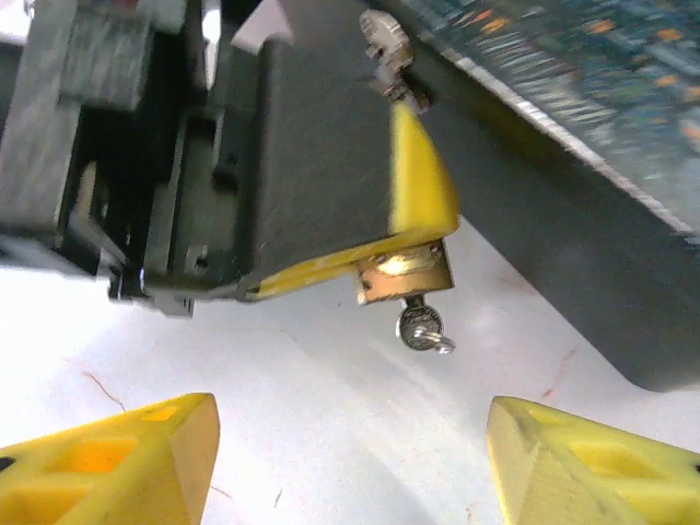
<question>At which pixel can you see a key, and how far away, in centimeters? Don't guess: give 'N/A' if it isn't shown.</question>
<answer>(423, 326), 12.8 centimetres</answer>
